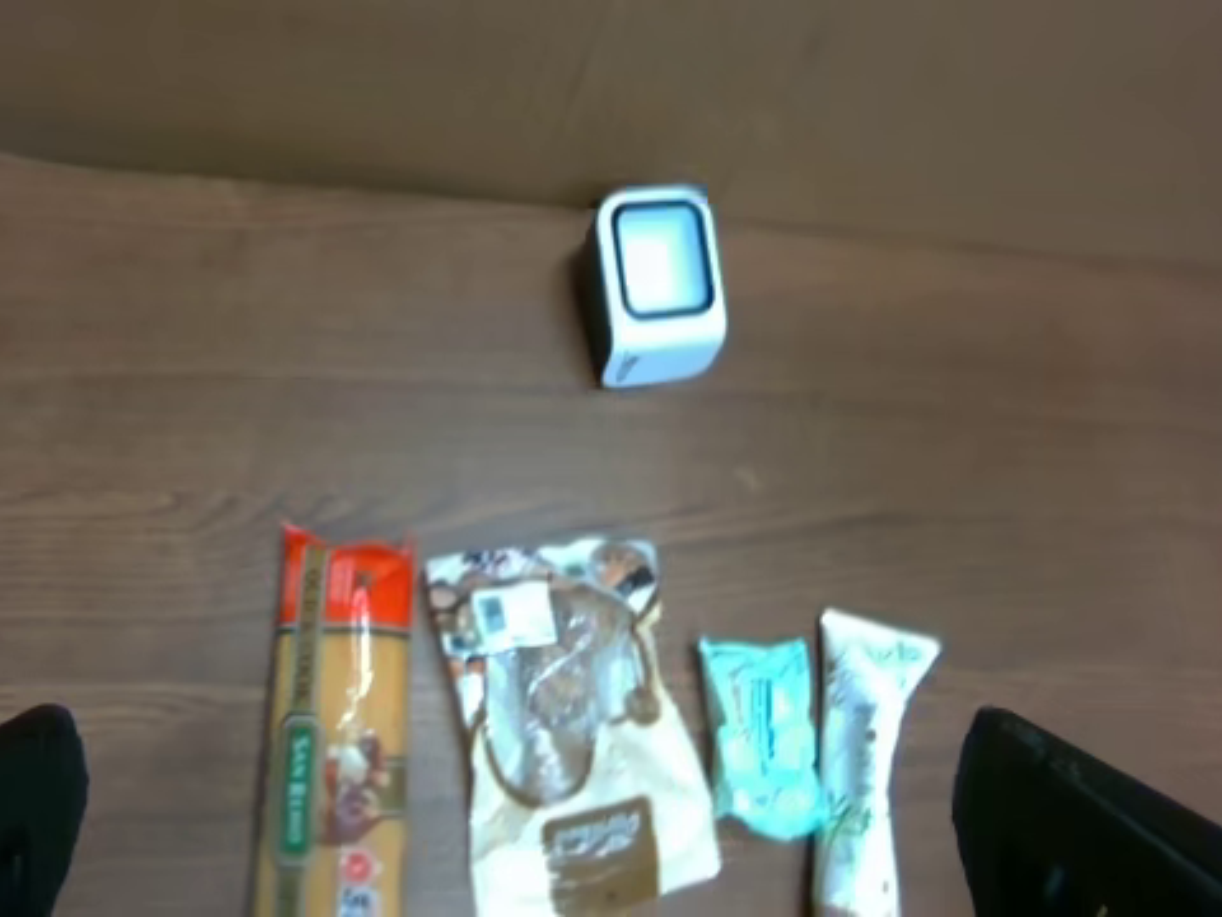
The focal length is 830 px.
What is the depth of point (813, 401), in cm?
66.2
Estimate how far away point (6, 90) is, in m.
0.565
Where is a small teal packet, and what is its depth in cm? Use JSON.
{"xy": [767, 785], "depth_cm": 52.0}
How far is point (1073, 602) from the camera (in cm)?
64.1
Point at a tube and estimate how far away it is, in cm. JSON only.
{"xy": [879, 658], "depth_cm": 55.8}
